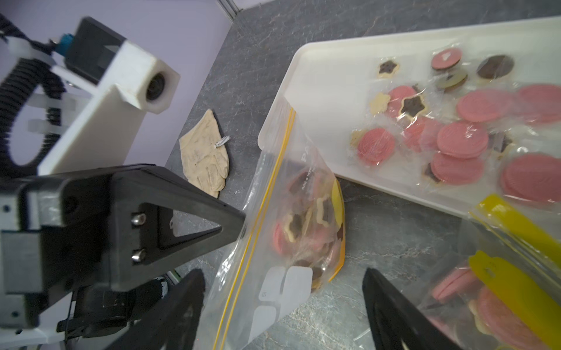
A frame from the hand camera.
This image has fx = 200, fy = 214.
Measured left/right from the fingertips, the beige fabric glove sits 18.4 centimetres left.
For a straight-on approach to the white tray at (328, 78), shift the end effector 8.4 centimetres right and 6.7 centimetres up.
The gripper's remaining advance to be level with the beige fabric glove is 36.1 centimetres.
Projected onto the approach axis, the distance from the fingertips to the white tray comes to 33.8 centimetres.
